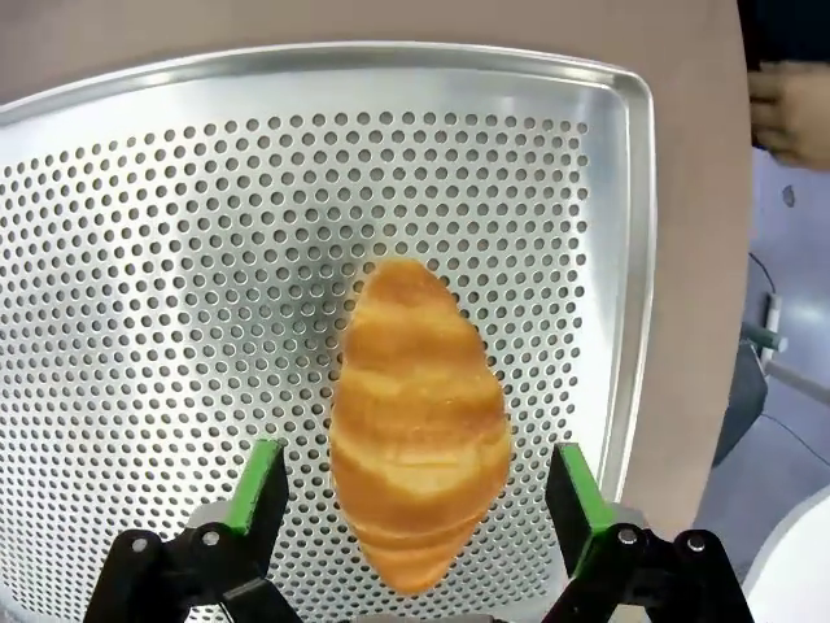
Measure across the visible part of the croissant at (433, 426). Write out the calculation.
Actual span ≈ 6.3 cm
Edges: (330, 426), (510, 426)
Span in pixels = 510 - 330 = 180 px
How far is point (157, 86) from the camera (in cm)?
14.1
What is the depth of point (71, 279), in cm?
15.2
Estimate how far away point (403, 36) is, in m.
0.16
